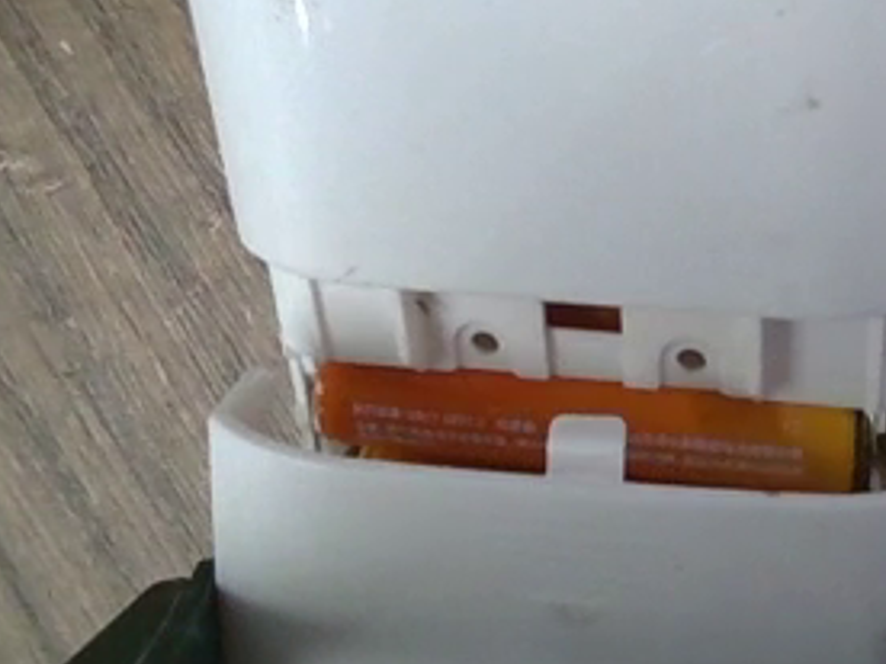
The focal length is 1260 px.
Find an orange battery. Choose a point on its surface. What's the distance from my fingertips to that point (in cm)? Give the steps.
Where the fingertips would meet: pixel (637, 653), depth ≈ 9.5 cm
Orange battery: pixel (418, 418), depth ≈ 8.7 cm
Ahead = object depth - fingertip depth = 8.7 - 9.5 = -0.8 cm
Right of the fingertips ≈ -1.5 cm
Down from the fingertips ≈ -1.9 cm
Distance = sqrt(ahead^2 + right^2 + down^2) = sqrt((-0.8)^2 + (-1.5)^2 + (-1.9)^2) = 2.5 cm
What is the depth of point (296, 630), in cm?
8.7
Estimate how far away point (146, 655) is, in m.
0.077
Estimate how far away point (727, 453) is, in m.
0.084
